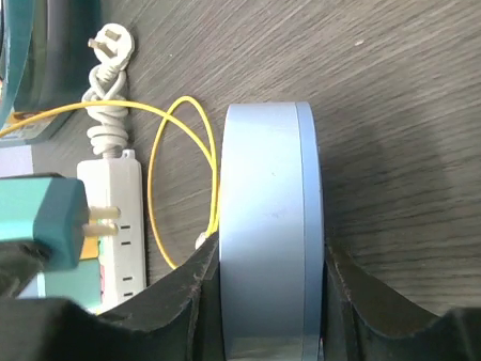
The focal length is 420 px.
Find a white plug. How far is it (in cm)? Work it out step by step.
Position in the image: (111, 45)
Opposite edges: (99, 30), (128, 60)
Apparent size = √((128 - 99)² + (60 - 30)²) = 42 px
True size ≈ 3.2 cm
Depth = focal length · true size / apparent size = 420 · 3.2 / 42 = 32.0 cm
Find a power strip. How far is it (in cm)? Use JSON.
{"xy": [111, 181], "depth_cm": 32.5}
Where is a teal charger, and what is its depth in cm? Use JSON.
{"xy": [43, 210], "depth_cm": 16.8}
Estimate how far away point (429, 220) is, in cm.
15.6
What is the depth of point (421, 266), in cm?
15.9
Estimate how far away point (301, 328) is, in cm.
11.3
